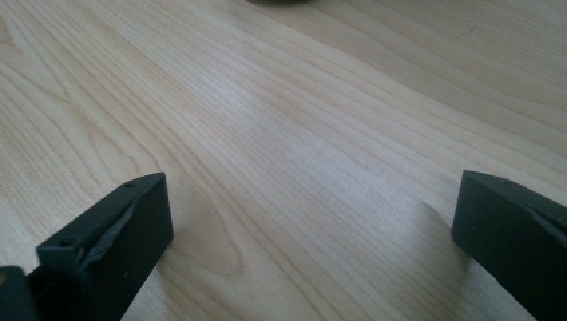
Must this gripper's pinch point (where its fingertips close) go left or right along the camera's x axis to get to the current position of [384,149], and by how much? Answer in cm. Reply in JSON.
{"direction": "right", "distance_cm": 4.0}

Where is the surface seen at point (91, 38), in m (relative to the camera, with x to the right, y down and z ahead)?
(-0.117, -0.075, 0.176)

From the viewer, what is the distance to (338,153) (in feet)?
0.460

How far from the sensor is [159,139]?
5.65 inches

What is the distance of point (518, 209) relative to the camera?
0.069 m

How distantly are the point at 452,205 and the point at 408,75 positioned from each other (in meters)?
0.076

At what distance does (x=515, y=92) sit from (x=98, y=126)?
222 millimetres

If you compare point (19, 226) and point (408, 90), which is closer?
point (19, 226)

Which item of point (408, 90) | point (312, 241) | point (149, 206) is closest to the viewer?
point (149, 206)

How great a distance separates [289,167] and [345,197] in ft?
0.095

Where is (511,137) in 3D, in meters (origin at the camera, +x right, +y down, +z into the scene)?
(0.115, -0.012, 0.145)

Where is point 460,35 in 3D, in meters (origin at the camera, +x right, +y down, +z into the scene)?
(0.110, -0.077, 0.178)

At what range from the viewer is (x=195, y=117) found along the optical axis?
5.89 inches

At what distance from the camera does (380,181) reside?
0.439ft

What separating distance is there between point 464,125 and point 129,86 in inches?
7.07

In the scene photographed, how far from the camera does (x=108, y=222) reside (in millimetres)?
64

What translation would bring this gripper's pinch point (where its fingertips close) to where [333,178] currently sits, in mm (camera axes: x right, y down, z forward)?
(14, 2, 22)

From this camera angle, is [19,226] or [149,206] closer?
[149,206]

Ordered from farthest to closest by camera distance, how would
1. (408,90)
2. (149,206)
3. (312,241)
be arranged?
1. (408,90)
2. (312,241)
3. (149,206)

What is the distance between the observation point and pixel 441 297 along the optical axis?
0.366 feet

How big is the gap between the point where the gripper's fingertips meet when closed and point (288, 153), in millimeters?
30

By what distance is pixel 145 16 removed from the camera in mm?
186

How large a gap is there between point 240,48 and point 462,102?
128 millimetres

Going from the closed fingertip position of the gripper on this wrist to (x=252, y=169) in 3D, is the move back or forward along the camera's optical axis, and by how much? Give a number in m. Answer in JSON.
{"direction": "forward", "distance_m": 0.024}

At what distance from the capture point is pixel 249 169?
0.136 m

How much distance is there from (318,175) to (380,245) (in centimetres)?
4.0

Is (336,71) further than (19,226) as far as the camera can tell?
Yes
